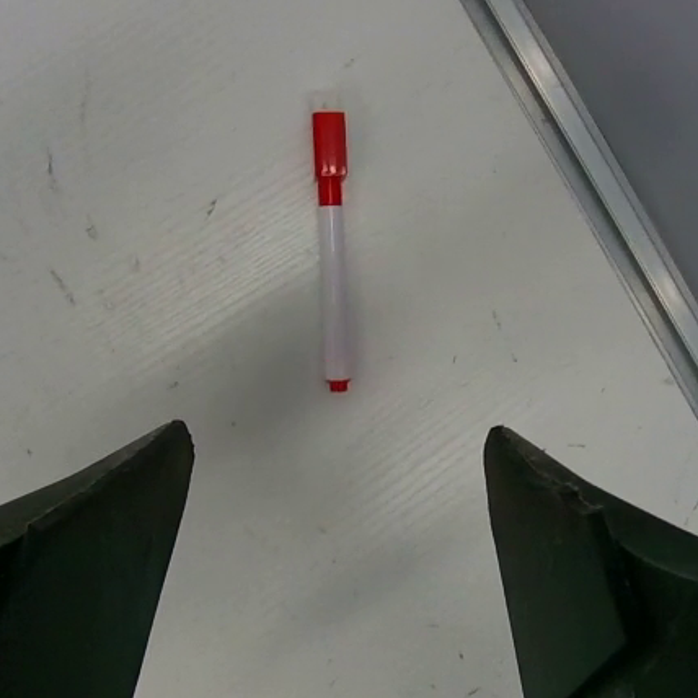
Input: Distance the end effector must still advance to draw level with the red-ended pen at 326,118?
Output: 5.4 in
